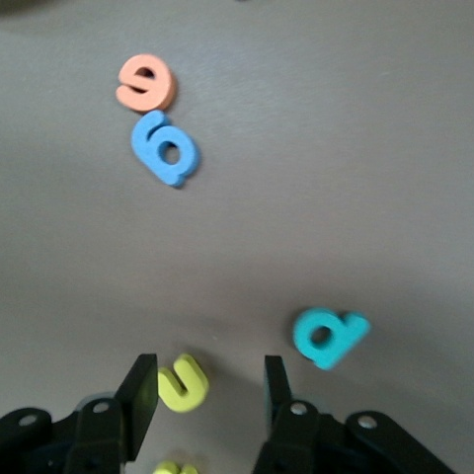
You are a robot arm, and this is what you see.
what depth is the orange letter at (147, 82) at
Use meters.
0.18

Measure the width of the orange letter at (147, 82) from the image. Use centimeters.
3

